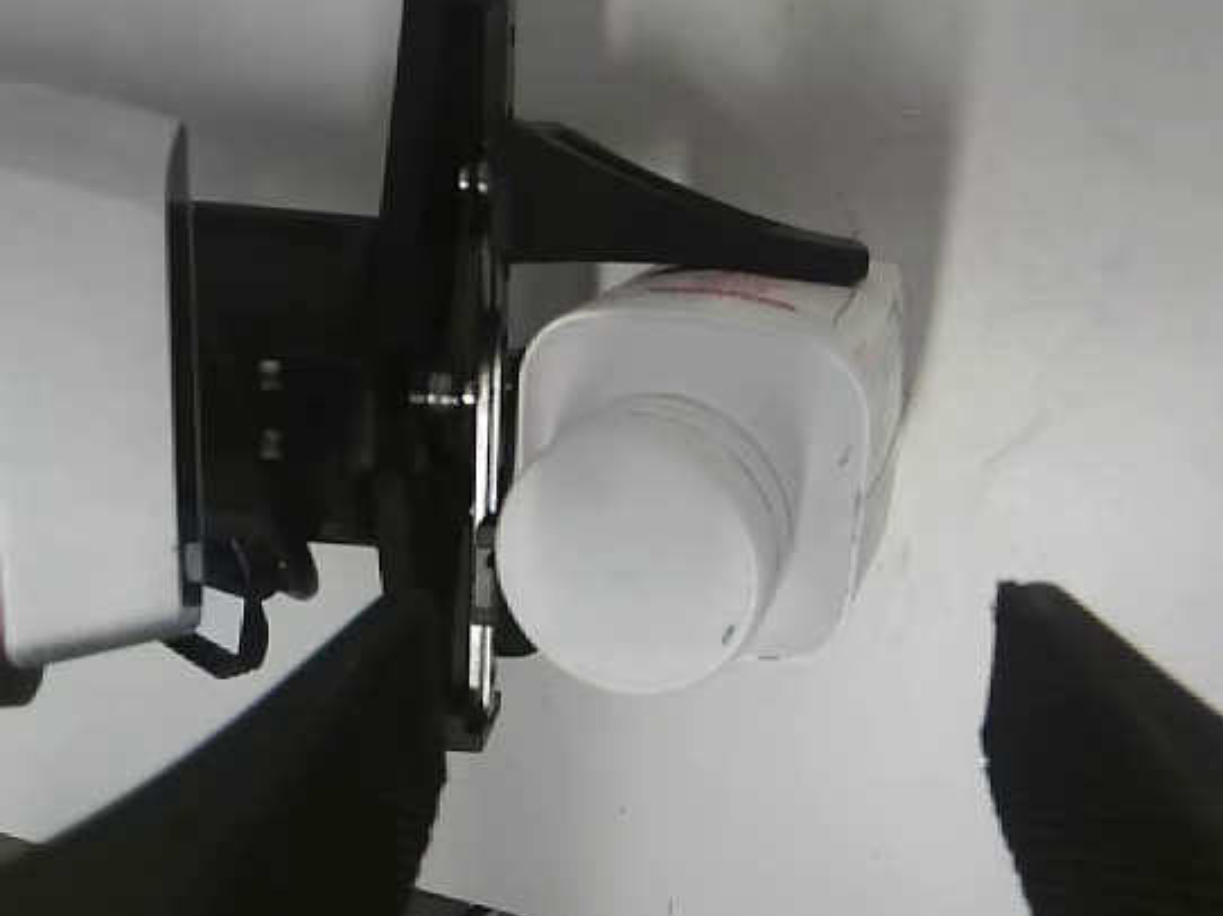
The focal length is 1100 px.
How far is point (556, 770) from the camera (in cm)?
32.4
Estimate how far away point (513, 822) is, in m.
0.334
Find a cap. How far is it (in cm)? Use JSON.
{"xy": [639, 542], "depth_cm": 15.6}
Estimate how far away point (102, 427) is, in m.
0.143
